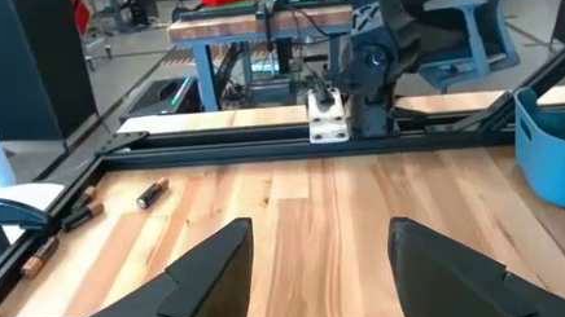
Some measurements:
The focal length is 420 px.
Checking the surface at column 197, row 167 against the surface at column 7, row 69, the farther from the camera turns out to be the surface at column 7, row 69.
Relative to the camera, the surface at column 288, row 54 sits at a depth of 278.2 centimeters.
The picture puts the surface at column 22, row 258 at a depth of 40.7 centimeters.
